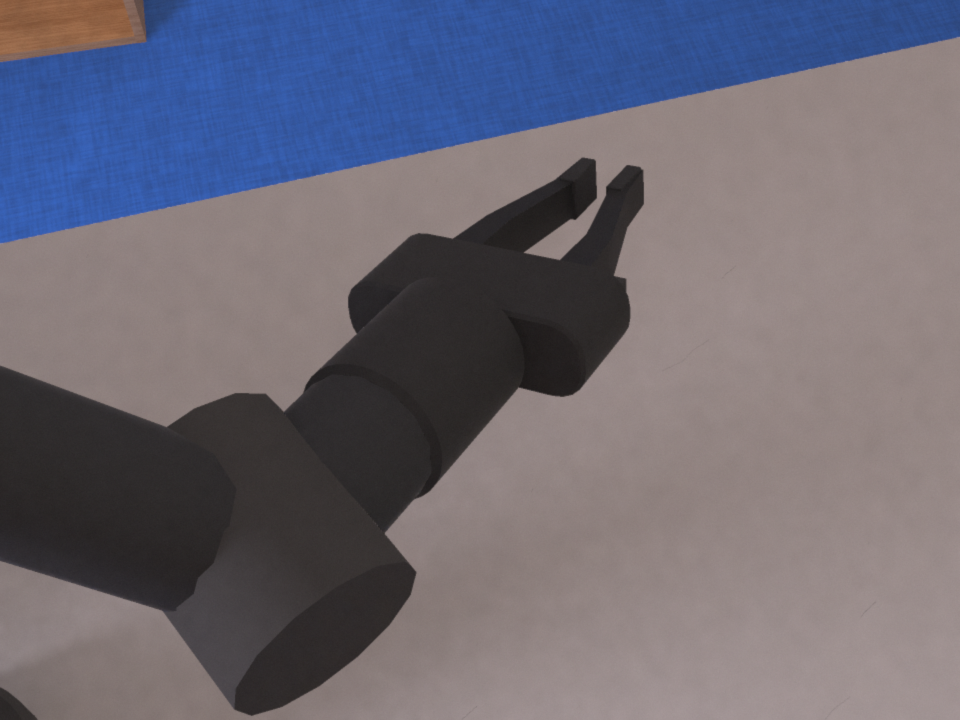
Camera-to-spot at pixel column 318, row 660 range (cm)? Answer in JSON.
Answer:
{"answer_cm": 49}
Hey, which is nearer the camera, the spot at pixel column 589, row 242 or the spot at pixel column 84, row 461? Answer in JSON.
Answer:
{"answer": "spot at pixel column 84, row 461"}
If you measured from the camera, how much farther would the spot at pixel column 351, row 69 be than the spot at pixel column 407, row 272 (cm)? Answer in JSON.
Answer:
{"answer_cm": 139}
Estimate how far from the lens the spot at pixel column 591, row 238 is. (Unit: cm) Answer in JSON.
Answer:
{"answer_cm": 64}
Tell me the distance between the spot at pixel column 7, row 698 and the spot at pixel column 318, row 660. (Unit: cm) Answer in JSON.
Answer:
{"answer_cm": 28}
